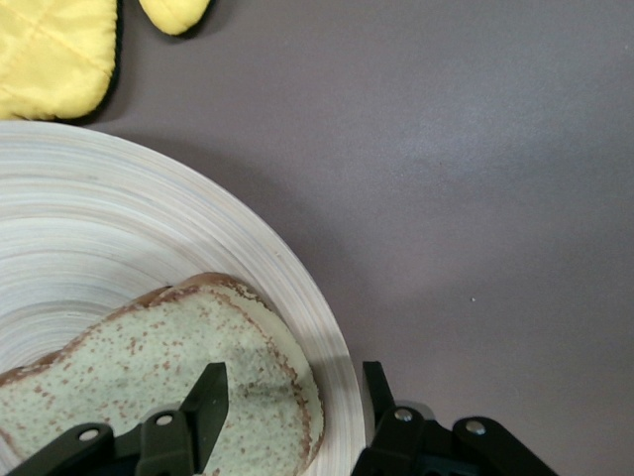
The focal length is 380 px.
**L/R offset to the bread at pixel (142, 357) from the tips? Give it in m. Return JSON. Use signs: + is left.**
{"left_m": 0.07}

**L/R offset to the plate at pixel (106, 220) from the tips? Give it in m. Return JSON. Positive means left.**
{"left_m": 0.08}

